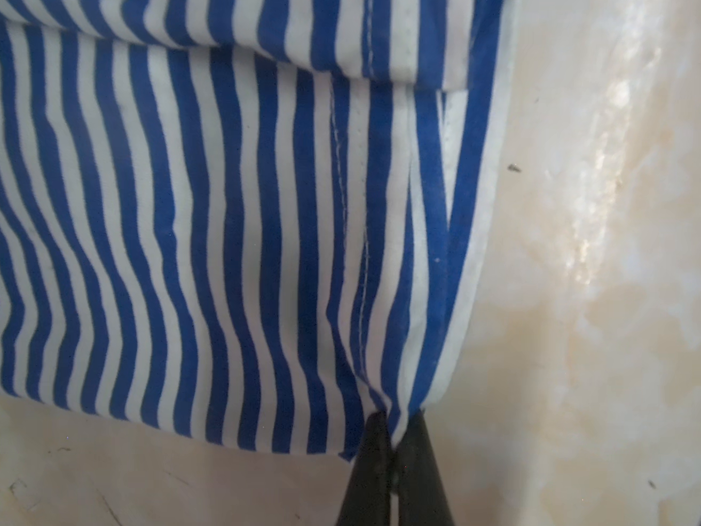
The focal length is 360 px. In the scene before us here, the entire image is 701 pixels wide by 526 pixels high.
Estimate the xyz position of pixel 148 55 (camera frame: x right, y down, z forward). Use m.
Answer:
(-0.046, -0.045, 0.085)

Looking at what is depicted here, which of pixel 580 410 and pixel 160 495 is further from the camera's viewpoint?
pixel 160 495

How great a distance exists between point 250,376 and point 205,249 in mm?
36

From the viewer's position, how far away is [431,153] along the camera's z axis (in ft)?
0.238

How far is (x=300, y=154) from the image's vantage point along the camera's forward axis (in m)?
0.082

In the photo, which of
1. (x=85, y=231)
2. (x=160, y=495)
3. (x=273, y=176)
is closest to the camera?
(x=273, y=176)

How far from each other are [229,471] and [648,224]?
0.138 m

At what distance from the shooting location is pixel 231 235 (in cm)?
9.6

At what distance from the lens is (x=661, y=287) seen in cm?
7.2

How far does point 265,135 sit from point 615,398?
10.2 centimetres

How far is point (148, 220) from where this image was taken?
0.330 ft

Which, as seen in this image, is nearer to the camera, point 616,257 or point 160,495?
point 616,257

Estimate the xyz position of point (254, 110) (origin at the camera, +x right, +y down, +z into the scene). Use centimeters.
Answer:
(-2.2, -3.3, 8.3)

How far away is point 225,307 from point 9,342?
0.078 meters

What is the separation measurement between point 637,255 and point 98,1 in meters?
0.127

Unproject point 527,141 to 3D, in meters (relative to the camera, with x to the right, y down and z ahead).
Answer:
(0.038, -0.024, 0.071)

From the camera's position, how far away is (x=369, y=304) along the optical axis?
3.38 inches

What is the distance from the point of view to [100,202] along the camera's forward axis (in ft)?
0.335

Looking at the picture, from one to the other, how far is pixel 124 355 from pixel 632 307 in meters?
0.138

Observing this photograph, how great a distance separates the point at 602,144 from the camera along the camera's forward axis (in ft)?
0.219

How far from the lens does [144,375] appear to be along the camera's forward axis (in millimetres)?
118

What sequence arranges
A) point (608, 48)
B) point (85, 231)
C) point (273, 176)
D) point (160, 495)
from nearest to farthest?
point (608, 48)
point (273, 176)
point (85, 231)
point (160, 495)

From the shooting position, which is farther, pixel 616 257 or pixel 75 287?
pixel 75 287
